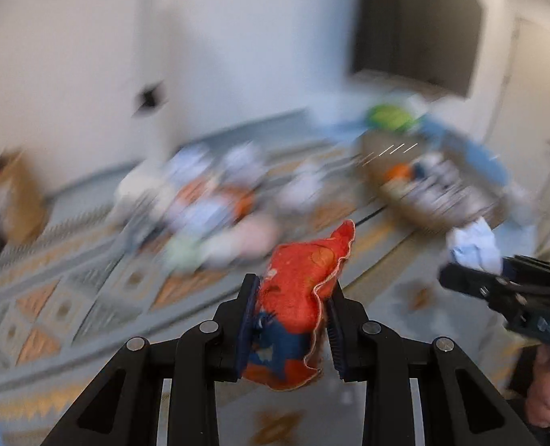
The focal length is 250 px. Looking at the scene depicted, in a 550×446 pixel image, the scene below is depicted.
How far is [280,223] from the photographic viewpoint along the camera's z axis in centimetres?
30.2

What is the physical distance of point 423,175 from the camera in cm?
35.8

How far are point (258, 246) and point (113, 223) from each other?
0.202 metres

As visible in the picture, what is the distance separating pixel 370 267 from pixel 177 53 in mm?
411

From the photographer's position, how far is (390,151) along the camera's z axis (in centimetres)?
36.9

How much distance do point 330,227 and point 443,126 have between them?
21.92 inches

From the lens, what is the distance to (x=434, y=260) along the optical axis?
0.267 metres

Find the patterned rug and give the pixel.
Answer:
(70, 294)

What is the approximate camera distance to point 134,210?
25.9 centimetres

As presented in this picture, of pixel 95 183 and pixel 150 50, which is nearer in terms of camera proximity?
pixel 150 50

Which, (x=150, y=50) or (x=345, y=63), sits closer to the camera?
(x=150, y=50)

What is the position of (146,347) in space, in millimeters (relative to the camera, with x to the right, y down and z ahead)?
(-43, 41, 66)

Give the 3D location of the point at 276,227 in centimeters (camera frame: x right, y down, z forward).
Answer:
(0.1, 0.5, 29.6)

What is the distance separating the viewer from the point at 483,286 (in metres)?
0.110

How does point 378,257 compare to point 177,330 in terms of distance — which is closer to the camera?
point 177,330

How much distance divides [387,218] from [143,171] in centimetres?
36.9

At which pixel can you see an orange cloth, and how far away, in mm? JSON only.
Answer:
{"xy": [300, 290], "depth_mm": 97}

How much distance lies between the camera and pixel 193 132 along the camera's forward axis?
407 mm

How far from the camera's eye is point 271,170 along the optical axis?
0.391 m
